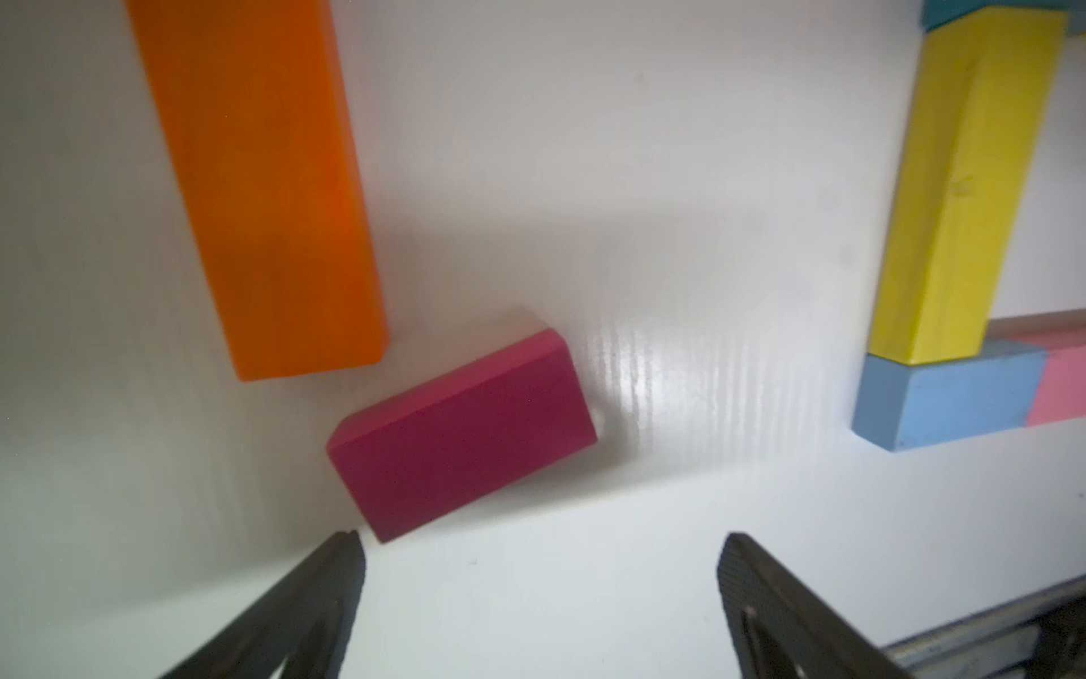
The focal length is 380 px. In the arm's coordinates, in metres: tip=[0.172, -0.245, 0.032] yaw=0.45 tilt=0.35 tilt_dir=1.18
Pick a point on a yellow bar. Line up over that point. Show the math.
Yellow bar: pixel (990, 57)
Going straight down, the gripper lands at: (524, 499)
Gap right in the image ≈ 0.118 m
Gap up in the image ≈ 0.114 m
Image right, in the arm's axes = (cos(yaw), sin(yaw)) = (cos(0.45), sin(0.45)) = (0.900, 0.435)
Image up, in the arm's axes = (-sin(yaw), cos(yaw)) = (-0.435, 0.900)
Move = gap right · image right + gap up · image up = 0.118 · (0.900, 0.435) + 0.114 · (-0.435, 0.900) = (0.057, 0.154) m
Goal = tip + move = (0.172, -0.245) + (0.057, 0.154) = (0.229, -0.091) m
Length of the move = √(0.057² + 0.154²) = 0.164 m
Lined up before the move (within 0.02 m)? 0.164 ≥ 0.02, so no
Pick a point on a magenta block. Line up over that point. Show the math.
Magenta block: pixel (458, 437)
Going straight down, the gripper lands at: (524, 499)
Gap right in the image ≈ -0.019 m
Gap up in the image ≈ 0.029 m
Image right, in the arm's axes = (cos(yaw), sin(yaw)) = (cos(0.45), sin(0.45)) = (0.900, 0.435)
Image up, in the arm's axes = (-sin(yaw), cos(yaw)) = (-0.435, 0.900)
Move = gap right · image right + gap up · image up = -0.019 · (0.900, 0.435) + 0.029 · (-0.435, 0.900) = (-0.030, 0.018) m
Goal = tip + move = (0.172, -0.245) + (-0.030, 0.018) = (0.142, -0.227) m
Length of the move = √((-0.030)² + 0.018²) = 0.035 m
Lined up before the move (within 0.02 m)? 0.035 ≥ 0.02, so no
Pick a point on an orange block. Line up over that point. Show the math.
Orange block: pixel (239, 60)
Going straight down, the gripper lands at: (524, 499)
Gap right in the image ≈ -0.052 m
Gap up in the image ≈ 0.101 m
Image right, in the arm's axes = (cos(yaw), sin(yaw)) = (cos(0.45), sin(0.45)) = (0.900, 0.435)
Image up, in the arm's axes = (-sin(yaw), cos(yaw)) = (-0.435, 0.900)
Move = gap right · image right + gap up · image up = -0.052 · (0.900, 0.435) + 0.101 · (-0.435, 0.900) = (-0.091, 0.068) m
Goal = tip + move = (0.172, -0.245) + (-0.091, 0.068) = (0.081, -0.177) m
Length of the move = √((-0.091)² + 0.068²) = 0.114 m
Lined up before the move (within 0.02 m)? 0.114 ≥ 0.02, so no
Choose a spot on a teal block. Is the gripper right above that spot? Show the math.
Teal block: pixel (929, 404)
Going straight down, the gripper lands at: (524, 499)
Gap right in the image ≈ 0.130 m
Gap up in the image ≈ 0.024 m
Image right, in the arm's axes = (cos(yaw), sin(yaw)) = (cos(0.45), sin(0.45)) = (0.900, 0.435)
Image up, in the arm's axes = (-sin(yaw), cos(yaw)) = (-0.435, 0.900)
Move = gap right · image right + gap up · image up = 0.130 · (0.900, 0.435) + 0.024 · (-0.435, 0.900) = (0.107, 0.078) m
Goal = tip + move = (0.172, -0.245) + (0.107, 0.078) = (0.279, -0.167) m
Length of the move = √(0.107² + 0.078²) = 0.132 m
Lined up (within 0.02 m)? 0.132 ≥ 0.02, so no
